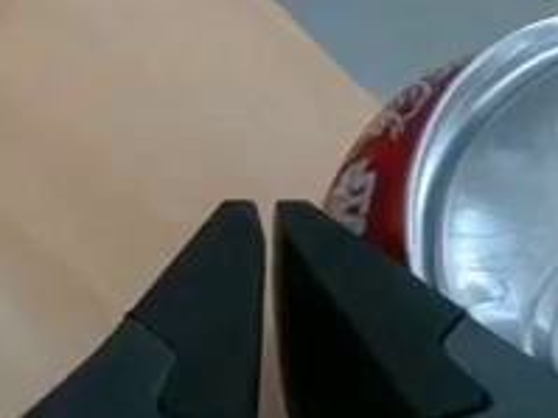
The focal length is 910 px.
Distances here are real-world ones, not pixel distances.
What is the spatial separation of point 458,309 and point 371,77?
4.426 feet

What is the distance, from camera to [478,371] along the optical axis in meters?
0.069

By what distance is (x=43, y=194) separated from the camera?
22.2 centimetres

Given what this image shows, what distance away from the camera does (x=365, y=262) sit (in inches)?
3.51

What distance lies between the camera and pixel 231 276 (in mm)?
84

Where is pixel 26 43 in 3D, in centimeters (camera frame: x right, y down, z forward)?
(-6.8, -4.4, 23.6)

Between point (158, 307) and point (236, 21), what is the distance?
0.589ft

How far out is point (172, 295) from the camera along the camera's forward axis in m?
0.080

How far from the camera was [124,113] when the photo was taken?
23.3 centimetres

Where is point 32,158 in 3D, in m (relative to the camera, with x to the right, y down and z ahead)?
(-0.062, -0.013, 0.225)

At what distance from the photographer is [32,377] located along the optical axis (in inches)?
8.09

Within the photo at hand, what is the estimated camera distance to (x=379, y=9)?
57.33 inches

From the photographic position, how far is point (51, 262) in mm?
216

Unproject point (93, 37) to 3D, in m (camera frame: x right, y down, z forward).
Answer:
(-0.050, -0.046, 0.240)
